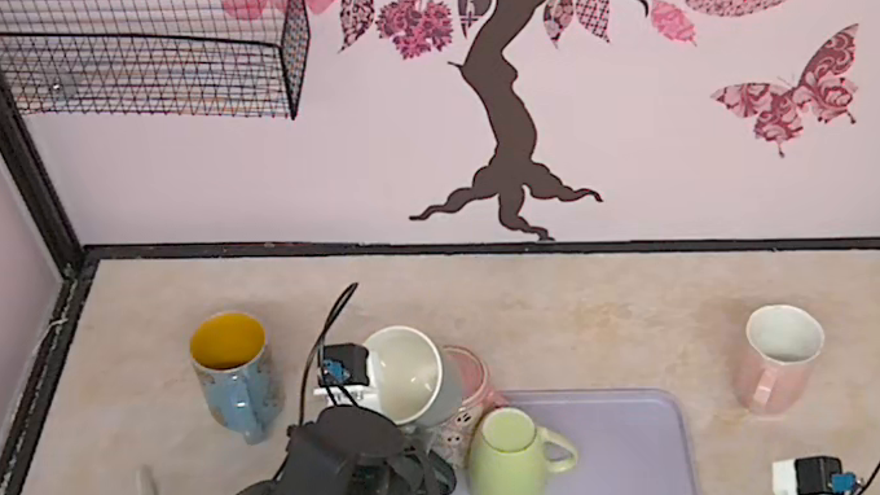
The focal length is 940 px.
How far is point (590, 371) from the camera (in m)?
1.118
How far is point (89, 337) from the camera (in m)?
1.168
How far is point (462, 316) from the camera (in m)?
1.173
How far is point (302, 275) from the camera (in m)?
1.228
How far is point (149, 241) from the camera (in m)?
1.294
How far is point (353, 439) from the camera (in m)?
0.571
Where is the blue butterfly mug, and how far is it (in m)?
(238, 379), 0.984 m
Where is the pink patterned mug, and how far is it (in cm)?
(773, 367), 98.7 cm
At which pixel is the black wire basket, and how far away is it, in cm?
(114, 14), 96.4 cm
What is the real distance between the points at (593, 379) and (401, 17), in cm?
46.4
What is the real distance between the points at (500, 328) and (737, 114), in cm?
38.9
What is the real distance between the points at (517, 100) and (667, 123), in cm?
18.7
